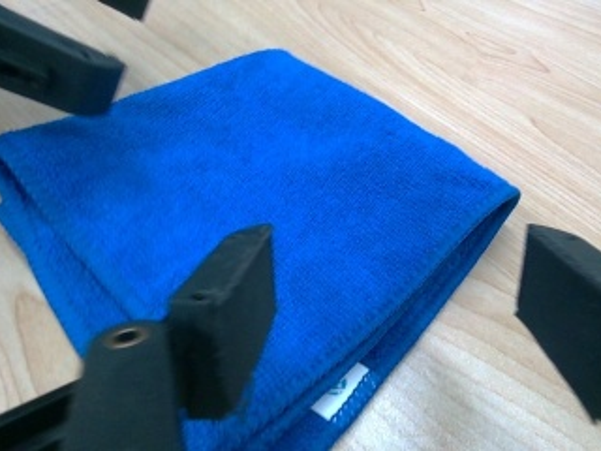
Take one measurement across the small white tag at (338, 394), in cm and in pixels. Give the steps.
Physical span ≈ 2.0 cm
Edge pixels: (320, 413), (365, 368)
Span in the image = √((365 − 320)² + (413 − 368)²) = 64 px
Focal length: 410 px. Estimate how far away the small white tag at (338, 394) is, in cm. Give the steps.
Distance = focal length × physical span ÷ span in the image = 410 × 2.0 ÷ 64 = 12.8 cm
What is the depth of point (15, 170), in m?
0.157
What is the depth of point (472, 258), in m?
0.165
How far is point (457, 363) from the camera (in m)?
0.143
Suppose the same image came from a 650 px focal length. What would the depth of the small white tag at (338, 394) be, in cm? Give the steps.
Distance = focal length × physical span ÷ span in the image = 650 × 2.0 ÷ 64 = 20.3 cm
